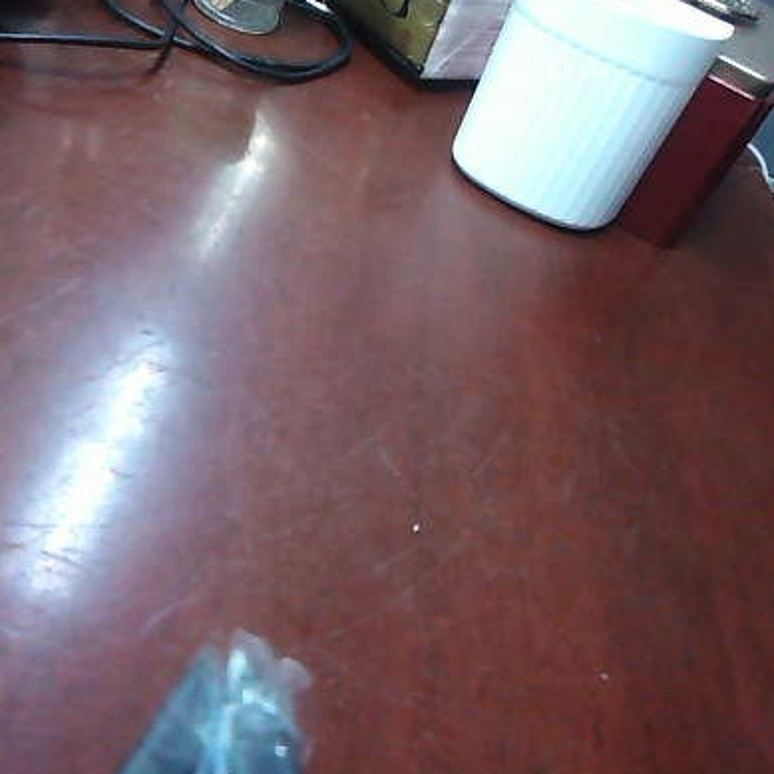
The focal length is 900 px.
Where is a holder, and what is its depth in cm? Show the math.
Location: (583, 92)
Endpoints: (490, 53), (666, 136)
Size in pixels = √((666 − 490)² + (136 − 53)²) = 195 px
True size ≈ 8.5 cm
Distance from the camera = focal length × true size ÷ size in pixels = 900 × 8.5 ÷ 195 = 39.2 cm
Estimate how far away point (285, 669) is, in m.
0.21
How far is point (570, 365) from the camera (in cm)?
33.9
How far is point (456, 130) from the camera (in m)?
0.47
